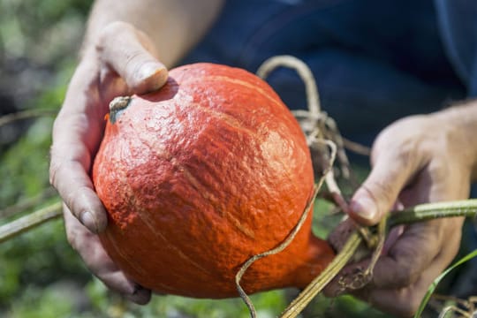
Let me know the depth of the hokkaido squash at column 207, row 185.
58.5 cm

Not the length, the width: how wide is the hokkaido squash at column 207, row 185?
15.7 cm

